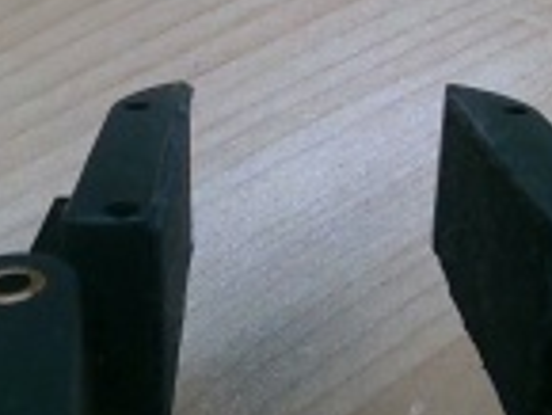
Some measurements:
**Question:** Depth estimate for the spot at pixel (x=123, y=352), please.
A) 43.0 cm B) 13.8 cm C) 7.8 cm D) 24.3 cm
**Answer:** C

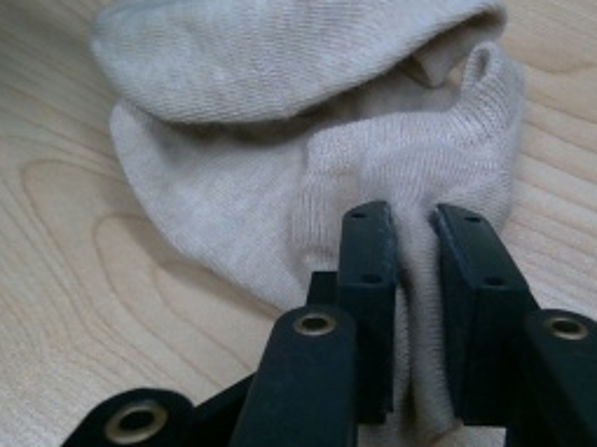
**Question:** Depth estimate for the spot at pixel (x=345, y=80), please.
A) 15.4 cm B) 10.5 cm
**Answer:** B

